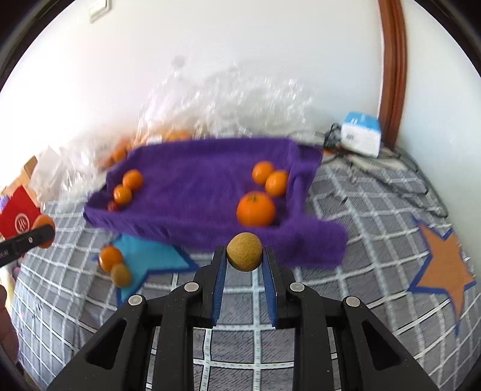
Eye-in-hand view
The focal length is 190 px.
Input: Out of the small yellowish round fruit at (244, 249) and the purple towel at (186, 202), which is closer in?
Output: small yellowish round fruit
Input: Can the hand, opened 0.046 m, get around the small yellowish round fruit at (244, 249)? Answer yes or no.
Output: yes
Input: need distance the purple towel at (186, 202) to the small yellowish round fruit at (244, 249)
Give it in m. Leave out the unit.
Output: 0.169
